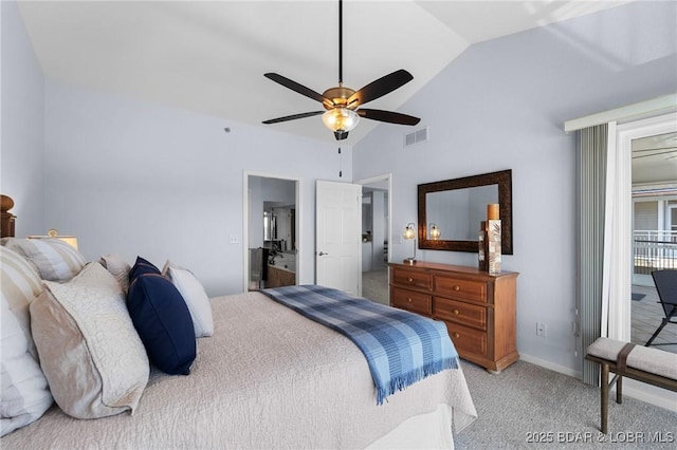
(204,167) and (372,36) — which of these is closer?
(372,36)

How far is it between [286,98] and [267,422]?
3.45 meters

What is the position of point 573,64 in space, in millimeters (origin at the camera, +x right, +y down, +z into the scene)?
(2053, -1398, 2549)

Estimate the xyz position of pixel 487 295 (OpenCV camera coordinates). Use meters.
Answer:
(1.35, 0.64, 2.66)

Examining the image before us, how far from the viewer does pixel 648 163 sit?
2.26 metres

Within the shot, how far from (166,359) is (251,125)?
3.58 meters

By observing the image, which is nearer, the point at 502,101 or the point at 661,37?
the point at 661,37

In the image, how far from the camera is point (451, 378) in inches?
64.4

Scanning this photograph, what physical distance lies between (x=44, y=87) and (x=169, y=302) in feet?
10.5

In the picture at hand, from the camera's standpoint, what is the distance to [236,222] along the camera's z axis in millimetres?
3955

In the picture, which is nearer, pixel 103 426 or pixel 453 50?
pixel 103 426

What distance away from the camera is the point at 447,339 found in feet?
5.40

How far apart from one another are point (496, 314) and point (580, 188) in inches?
50.1

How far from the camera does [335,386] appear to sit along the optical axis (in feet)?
3.94

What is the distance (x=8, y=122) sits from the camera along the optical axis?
181cm

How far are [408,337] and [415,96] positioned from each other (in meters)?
3.36

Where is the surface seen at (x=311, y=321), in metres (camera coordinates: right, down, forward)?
(-0.16, 0.58, 1.74)

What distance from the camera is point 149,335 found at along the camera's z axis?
3.55 ft

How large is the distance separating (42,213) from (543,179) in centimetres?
476

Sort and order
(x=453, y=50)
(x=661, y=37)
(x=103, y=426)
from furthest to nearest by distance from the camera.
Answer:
(x=453, y=50)
(x=661, y=37)
(x=103, y=426)

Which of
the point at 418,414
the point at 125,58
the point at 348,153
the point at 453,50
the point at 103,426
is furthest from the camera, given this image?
the point at 348,153

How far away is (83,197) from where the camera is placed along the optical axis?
3.02 meters

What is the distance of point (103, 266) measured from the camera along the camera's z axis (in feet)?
5.12
